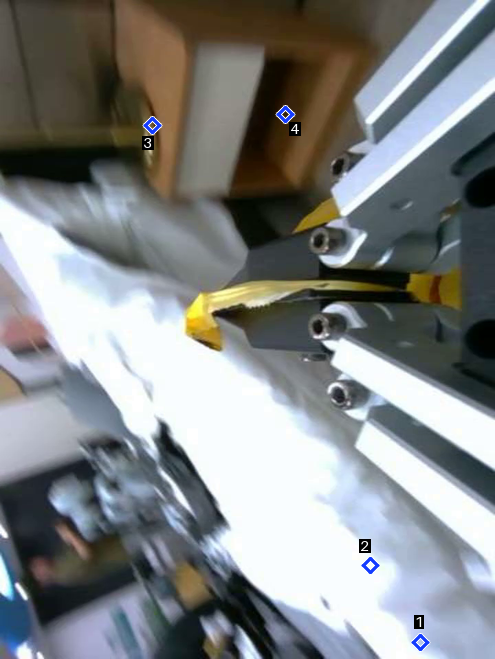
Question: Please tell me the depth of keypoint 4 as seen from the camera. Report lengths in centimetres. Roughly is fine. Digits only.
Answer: 109

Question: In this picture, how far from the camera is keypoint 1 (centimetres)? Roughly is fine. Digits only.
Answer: 58

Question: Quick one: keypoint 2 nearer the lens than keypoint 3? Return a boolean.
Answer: True

